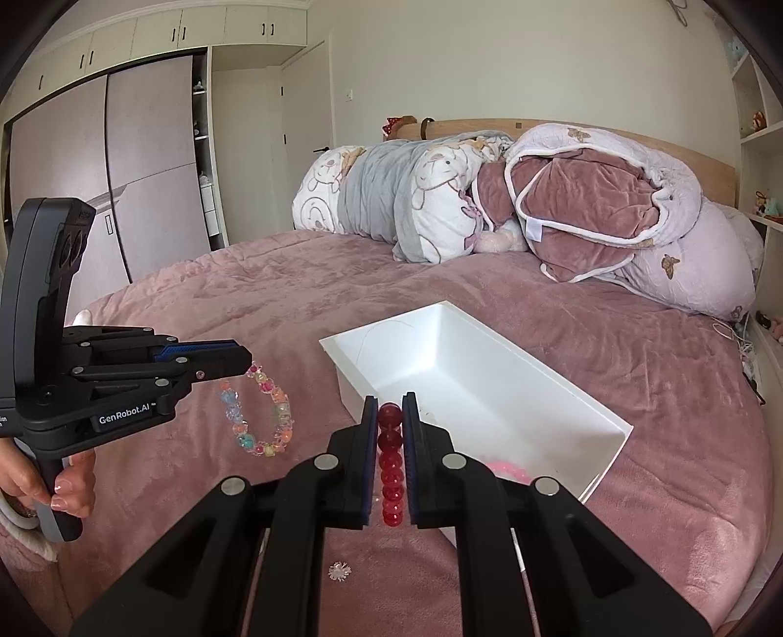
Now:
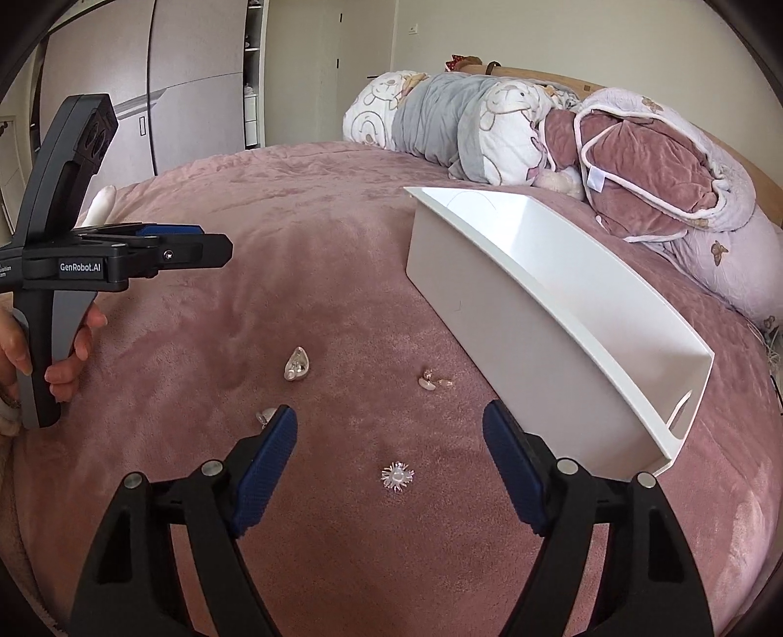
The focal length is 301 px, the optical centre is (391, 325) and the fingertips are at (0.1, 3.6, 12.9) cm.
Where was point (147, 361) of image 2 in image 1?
[157, 501]
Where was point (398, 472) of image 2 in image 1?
[339, 569]
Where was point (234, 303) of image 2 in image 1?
[210, 450]
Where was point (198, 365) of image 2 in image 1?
[195, 502]
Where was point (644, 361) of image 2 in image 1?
[562, 443]
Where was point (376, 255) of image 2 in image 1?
[314, 390]
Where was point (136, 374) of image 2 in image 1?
[151, 511]
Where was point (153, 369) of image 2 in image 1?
[162, 506]
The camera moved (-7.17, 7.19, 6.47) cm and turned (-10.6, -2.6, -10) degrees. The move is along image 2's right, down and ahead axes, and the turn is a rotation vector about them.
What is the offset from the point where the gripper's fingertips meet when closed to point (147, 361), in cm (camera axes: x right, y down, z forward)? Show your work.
In image 1: (157, 501)
Lens distortion: too large to triangulate
Estimated depth ≈ 17.9 cm
Right of the camera ≈ -19.3 cm
Down from the camera ≈ 2.9 cm
From the fingertips = (right, down, depth) - fingertips = (-19.3, 2.9, 17.9) - (0.1, 3.6, 12.9) = (-19.4, -0.7, 5.0) cm
Between the fingers? no
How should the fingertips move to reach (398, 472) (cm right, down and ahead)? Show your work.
In image 1: (339, 569)
Lens distortion: too large to triangulate
Estimated depth ≈ 17.1 cm
Right of the camera ≈ 0.5 cm
Down from the camera ≈ 9.1 cm
From the fingertips = (right, down, depth) - fingertips = (0.5, 9.1, 17.1) - (0.1, 3.6, 12.9) = (0.4, 5.5, 4.2) cm
Between the fingers? no
